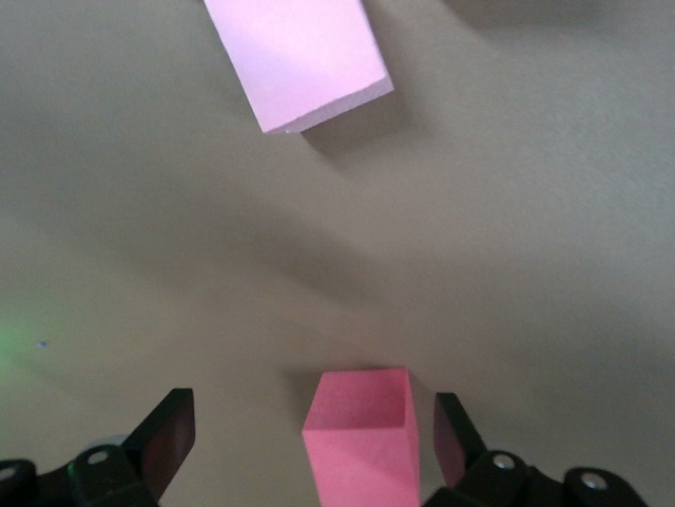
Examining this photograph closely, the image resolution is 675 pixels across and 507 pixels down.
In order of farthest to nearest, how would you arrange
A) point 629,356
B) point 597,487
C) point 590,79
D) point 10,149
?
point 10,149 > point 629,356 > point 590,79 > point 597,487

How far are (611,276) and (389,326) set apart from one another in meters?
0.131

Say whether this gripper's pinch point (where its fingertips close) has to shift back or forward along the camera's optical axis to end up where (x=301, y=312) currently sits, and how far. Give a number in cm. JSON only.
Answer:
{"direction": "forward", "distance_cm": 10.9}

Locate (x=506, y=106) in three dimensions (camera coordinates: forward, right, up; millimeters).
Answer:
(213, 87, 80)

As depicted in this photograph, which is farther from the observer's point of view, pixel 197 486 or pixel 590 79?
pixel 197 486

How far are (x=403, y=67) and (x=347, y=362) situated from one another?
186 millimetres

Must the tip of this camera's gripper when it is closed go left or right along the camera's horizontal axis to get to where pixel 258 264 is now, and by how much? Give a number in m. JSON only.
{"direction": "left", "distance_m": 0.043}

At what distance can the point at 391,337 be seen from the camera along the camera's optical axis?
267 mm

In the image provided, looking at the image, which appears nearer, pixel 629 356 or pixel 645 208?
pixel 645 208

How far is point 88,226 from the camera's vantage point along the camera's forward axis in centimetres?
28.2

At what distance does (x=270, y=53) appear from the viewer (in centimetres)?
16.9

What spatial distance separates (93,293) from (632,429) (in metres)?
0.379

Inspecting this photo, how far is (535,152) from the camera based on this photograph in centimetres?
21.8

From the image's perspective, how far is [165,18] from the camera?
0.230 m

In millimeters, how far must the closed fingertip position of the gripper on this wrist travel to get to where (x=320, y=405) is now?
89

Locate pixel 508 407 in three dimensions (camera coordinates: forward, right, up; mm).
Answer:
(267, 111, -98)

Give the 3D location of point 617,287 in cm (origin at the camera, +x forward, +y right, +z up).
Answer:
(23.1, 15.8, -1.7)

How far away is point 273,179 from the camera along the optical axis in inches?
9.76

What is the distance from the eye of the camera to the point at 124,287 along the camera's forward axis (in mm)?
293

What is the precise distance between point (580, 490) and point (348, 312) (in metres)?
0.182

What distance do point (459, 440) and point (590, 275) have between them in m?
0.163

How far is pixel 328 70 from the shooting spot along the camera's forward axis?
6.61 inches

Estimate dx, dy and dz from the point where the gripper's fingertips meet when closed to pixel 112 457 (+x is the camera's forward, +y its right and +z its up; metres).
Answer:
(-0.061, -0.048, 0.011)

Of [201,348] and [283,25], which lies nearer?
[283,25]

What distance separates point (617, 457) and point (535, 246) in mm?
157

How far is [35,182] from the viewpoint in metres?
0.279

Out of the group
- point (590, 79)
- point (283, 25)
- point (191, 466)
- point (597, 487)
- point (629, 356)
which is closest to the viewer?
point (597, 487)
